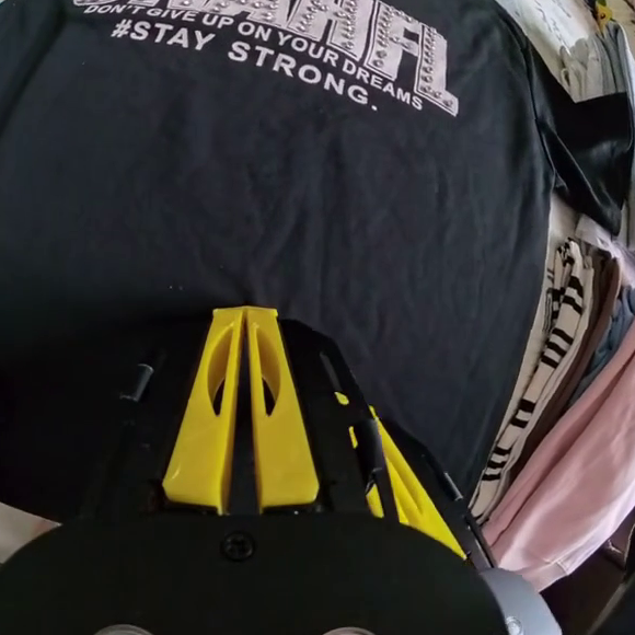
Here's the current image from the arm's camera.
1. Compared to point (379, 108), how much farther from the lens is point (496, 391), in mm?
67
2. What's the z-distance of point (498, 297) from the camera, in mm?
269
3. is point (297, 182) behind point (94, 281) depth-wise
yep
4. How far into the scene is point (112, 350), counting from the camera, in mm?
166
5. In this picture, how far from the camera is point (277, 112), in mm?
189
6. distance from point (112, 350) to point (379, 108), in mm?
271
